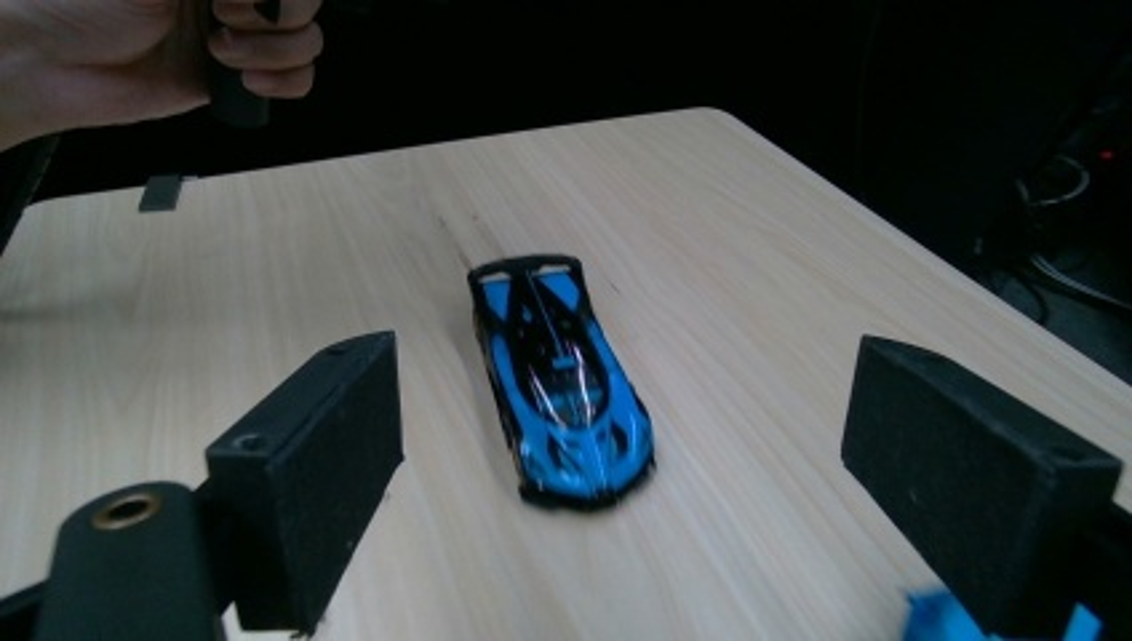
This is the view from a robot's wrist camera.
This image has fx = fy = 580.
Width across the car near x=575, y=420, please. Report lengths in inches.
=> Edge to edge, the car near x=575, y=420 spans 2.5 inches.
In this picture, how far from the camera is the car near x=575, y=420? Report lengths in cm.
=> The range from the camera to the car near x=575, y=420 is 27.0 centimeters.
